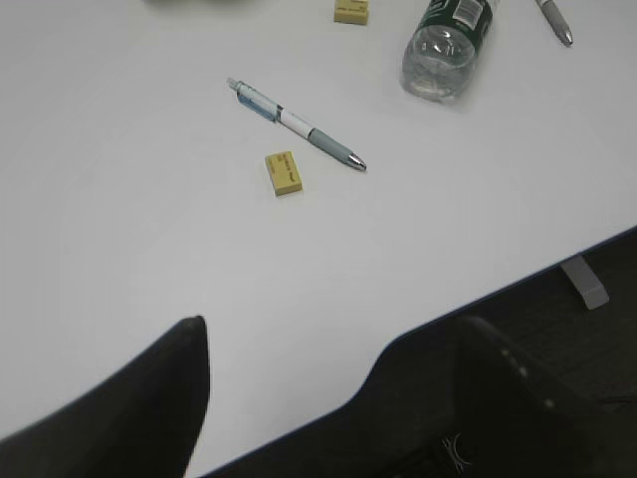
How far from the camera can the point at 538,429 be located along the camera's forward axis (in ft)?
0.254

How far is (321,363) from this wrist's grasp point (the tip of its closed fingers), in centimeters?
21.3

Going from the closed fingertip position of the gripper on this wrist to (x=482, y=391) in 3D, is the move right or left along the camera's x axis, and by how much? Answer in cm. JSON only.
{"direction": "right", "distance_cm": 3.1}

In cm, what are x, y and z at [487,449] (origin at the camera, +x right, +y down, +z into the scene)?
(3.4, 4.6, 9.9)

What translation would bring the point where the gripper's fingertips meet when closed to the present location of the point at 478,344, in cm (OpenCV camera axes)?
(3.1, -0.6, -1.8)

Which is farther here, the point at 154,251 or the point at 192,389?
the point at 154,251

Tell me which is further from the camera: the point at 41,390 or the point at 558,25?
the point at 558,25

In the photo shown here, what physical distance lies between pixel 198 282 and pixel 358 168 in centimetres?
15.4

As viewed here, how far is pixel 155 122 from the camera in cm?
41.3

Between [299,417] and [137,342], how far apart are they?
11.7cm

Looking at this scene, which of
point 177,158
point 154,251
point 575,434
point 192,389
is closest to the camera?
point 575,434

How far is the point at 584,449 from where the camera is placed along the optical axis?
67 millimetres

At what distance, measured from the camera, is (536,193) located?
0.392m

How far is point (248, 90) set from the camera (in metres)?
0.422

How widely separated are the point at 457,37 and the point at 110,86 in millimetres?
296

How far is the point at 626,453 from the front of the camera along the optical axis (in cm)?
6.6

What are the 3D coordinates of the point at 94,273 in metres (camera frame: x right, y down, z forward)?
(-0.159, 0.037, 0.348)

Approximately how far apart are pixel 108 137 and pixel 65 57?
4.13 inches

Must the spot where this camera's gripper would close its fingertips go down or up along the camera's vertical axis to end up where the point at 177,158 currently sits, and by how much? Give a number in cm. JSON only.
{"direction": "up", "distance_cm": 8.2}

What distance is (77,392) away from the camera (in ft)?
1.019

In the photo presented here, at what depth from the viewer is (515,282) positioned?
35.7cm

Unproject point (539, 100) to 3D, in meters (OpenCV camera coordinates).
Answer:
(0.196, -0.108, 0.438)

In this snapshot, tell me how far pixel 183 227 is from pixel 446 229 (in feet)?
0.653

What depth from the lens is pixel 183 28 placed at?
467 millimetres

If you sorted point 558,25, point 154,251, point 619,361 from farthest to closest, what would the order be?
point 619,361, point 558,25, point 154,251

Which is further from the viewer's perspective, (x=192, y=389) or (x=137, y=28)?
(x=137, y=28)

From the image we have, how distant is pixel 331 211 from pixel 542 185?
0.172 meters
